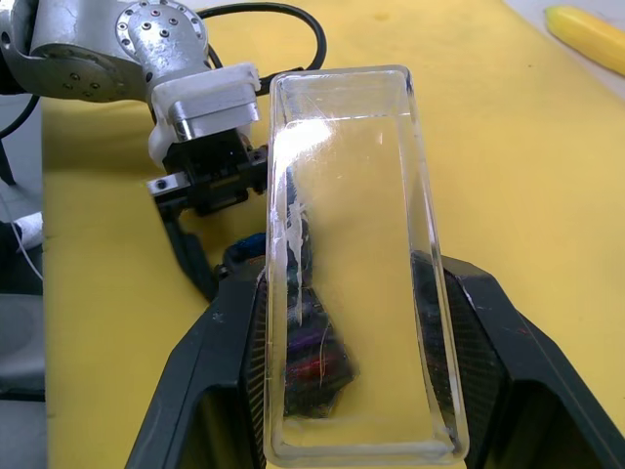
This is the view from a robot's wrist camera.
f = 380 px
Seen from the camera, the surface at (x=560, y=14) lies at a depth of 17.1 inches.
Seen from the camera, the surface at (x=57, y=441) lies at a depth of 7.0 inches.
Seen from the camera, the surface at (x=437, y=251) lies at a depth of 3.3 inches.
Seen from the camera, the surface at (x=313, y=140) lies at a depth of 3.9 inches.
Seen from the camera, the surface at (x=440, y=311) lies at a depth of 3.0 inches.
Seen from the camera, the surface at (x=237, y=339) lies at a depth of 2.6 inches.
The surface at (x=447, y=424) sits 2.7 inches from the camera.
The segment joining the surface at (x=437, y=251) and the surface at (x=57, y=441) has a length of 7.8 inches.
